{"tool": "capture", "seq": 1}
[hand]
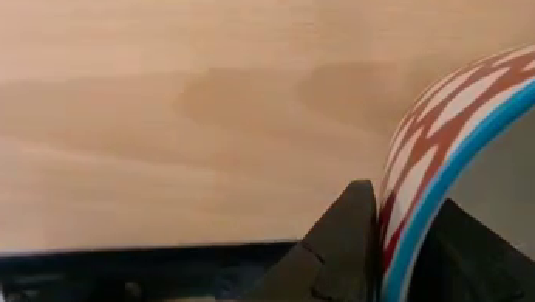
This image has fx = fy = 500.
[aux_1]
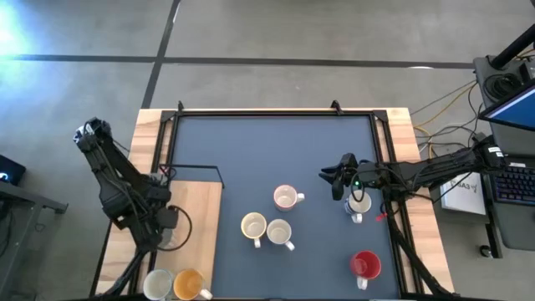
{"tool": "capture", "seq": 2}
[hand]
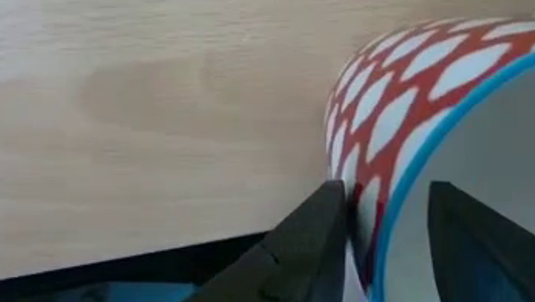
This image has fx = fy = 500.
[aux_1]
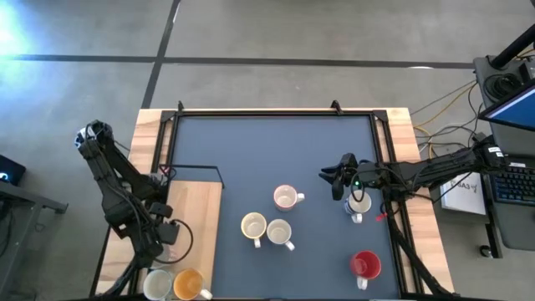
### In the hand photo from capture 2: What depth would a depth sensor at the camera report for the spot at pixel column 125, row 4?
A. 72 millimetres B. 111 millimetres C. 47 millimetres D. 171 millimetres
D

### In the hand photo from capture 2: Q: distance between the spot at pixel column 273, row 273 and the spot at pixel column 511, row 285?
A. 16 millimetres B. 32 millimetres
B

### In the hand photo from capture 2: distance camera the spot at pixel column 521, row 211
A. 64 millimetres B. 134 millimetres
B

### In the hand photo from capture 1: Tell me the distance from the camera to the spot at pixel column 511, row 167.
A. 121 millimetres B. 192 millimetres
A

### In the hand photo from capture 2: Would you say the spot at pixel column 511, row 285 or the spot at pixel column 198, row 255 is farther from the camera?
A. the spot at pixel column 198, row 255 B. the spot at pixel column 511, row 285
A

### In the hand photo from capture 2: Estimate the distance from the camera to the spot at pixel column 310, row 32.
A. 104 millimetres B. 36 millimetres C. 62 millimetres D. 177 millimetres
D

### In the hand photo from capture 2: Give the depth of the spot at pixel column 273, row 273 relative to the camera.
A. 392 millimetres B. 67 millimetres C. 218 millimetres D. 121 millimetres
B

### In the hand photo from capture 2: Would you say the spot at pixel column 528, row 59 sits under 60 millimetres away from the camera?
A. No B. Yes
A

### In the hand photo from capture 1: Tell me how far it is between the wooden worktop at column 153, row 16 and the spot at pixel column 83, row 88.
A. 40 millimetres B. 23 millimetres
A

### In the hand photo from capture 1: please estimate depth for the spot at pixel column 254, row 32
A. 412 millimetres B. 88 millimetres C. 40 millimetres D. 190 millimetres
D

